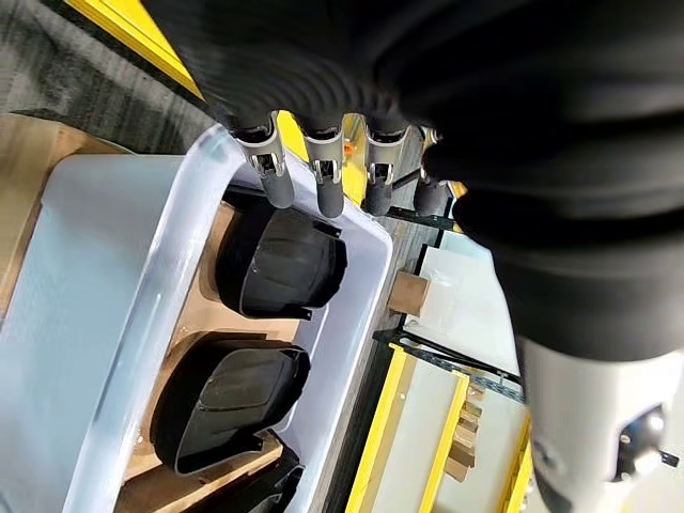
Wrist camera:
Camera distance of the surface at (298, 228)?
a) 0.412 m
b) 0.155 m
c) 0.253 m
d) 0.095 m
a)
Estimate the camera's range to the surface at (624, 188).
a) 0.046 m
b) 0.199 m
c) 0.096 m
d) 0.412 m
a)
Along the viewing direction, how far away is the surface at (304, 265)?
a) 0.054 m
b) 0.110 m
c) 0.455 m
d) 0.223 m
c)
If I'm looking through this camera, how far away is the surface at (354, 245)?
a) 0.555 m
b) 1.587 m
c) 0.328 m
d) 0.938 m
a)
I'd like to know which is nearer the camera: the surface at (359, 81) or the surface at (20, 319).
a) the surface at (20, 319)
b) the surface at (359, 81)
b)
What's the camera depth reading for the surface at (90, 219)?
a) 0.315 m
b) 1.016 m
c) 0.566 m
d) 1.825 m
a)
